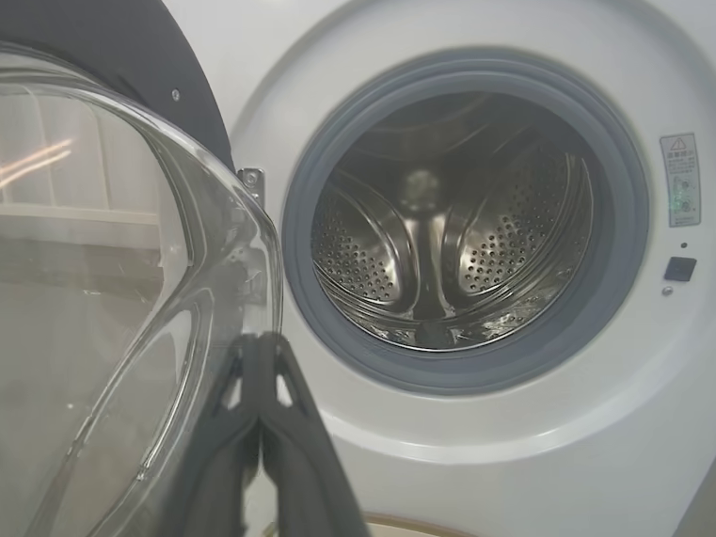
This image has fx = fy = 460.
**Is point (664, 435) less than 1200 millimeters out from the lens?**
Yes.

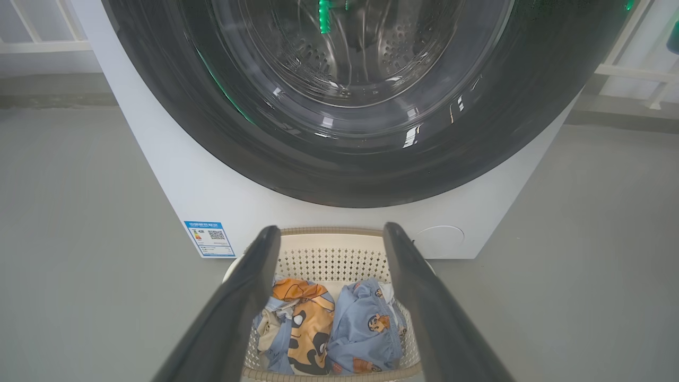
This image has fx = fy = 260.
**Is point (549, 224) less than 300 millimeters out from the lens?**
No.

